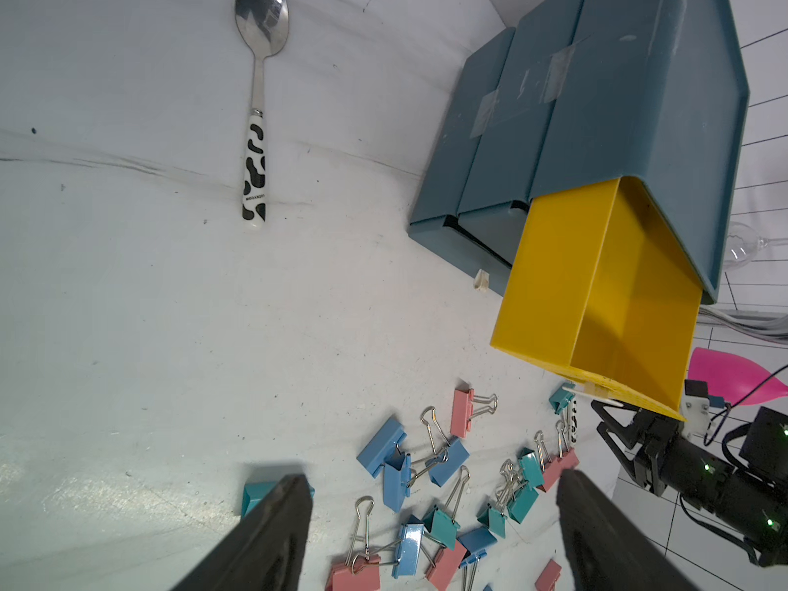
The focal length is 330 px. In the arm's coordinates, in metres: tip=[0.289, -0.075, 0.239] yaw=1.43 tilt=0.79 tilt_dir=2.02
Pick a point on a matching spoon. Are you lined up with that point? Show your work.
Matching spoon: at (257, 154)
Spot straight below the gripper: (245, 351)
Offset right in the picture ≈ 0.011 m
Offset up in the picture ≈ 0.143 m
Picture right, in the arm's axes = (cos(yaw), sin(yaw)) = (cos(1.43), sin(1.43)) = (0.140, 0.990)
Picture up, in the arm's axes = (-sin(yaw), cos(yaw)) = (-0.990, 0.140)
Move = offset right × picture right + offset up × picture up = 0.011 × (0.140, 0.990) + 0.143 × (-0.990, 0.140) = (-0.140, 0.031) m
New position = tip + move = (0.289, -0.075) + (-0.140, 0.031) = (0.149, -0.044) m
Length of the move = √((-0.140)² + 0.031²) = 0.143 m
Lined up (within 0.02 m)? 0.143 ≥ 0.02, so no
